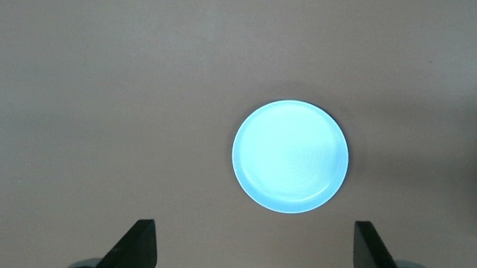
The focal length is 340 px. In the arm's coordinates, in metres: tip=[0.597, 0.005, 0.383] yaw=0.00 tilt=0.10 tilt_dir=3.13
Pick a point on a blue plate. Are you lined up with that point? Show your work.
Blue plate: at (289, 146)
Going straight down, the gripper lands at: (293, 130)
Gap right in the picture ≈ -0.007 m
Gap up in the picture ≈ -0.026 m
Picture right, in the arm's axes = (cos(yaw), sin(yaw)) = (cos(0.00), sin(0.00)) = (1.000, 0.000)
Picture up, in the arm's axes = (-sin(yaw), cos(yaw)) = (0.000, 1.000)
Move = gap right × picture right + gap up × picture up = -0.007 × (1.000, 0.000) + (-0.026) × (0.000, 1.000) = (-0.007, -0.026) m
New position = tip + move = (0.597, 0.005) + (-0.007, -0.026) = (0.590, -0.021) m
Length of the move = √((-0.007)² + (-0.026)²) = 0.027 m
Lined up (within 0.02 m)? 0.027 ≥ 0.02, so no
